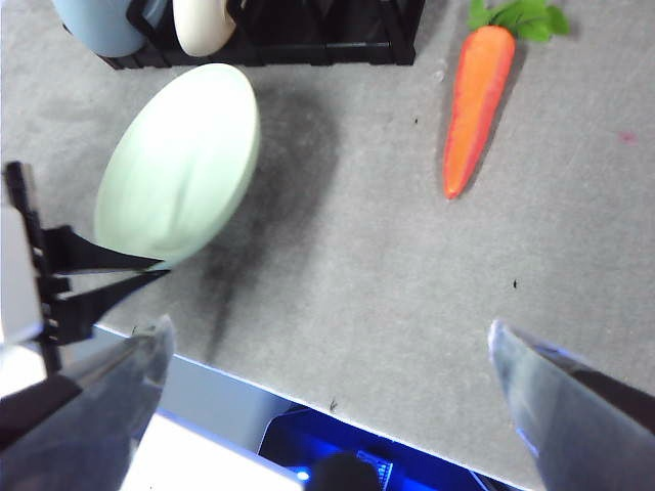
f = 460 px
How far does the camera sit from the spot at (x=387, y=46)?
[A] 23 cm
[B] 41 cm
B
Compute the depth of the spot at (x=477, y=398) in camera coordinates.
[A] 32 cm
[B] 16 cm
A
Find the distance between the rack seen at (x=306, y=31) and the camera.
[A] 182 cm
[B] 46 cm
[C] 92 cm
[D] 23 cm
B
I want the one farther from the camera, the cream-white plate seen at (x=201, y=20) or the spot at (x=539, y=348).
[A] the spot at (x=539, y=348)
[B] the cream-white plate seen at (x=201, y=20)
B
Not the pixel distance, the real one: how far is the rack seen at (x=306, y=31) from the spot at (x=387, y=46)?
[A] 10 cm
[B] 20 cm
A
